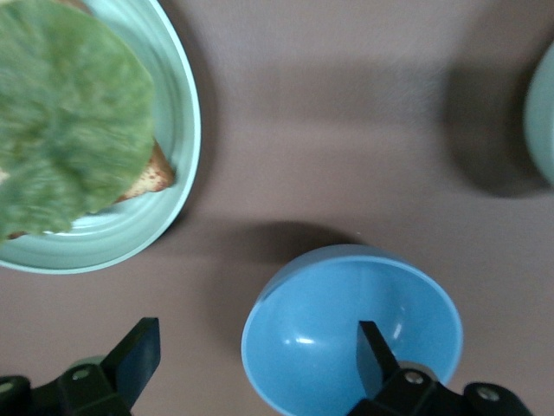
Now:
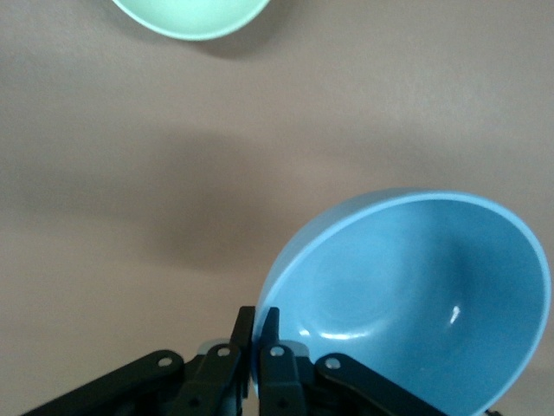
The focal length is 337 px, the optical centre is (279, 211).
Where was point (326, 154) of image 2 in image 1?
out of view
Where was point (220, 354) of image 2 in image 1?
on the gripper
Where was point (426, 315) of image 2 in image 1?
out of view
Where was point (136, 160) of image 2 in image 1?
[472, 318]
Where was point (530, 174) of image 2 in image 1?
out of view
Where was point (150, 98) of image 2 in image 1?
[502, 255]
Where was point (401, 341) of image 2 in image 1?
out of view
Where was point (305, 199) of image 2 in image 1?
out of view
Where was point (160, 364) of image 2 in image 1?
on the gripper
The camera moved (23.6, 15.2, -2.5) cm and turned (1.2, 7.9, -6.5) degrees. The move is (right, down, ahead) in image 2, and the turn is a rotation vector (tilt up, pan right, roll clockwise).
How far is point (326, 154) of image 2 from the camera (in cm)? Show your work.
Same point in image 1: out of view, so can't triangulate
Depth by eye ≈ 32.2 cm
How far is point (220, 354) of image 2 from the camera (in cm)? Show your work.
Same point in image 1: it moves with the camera, so can't triangulate
Depth by eye ≈ 11.7 cm
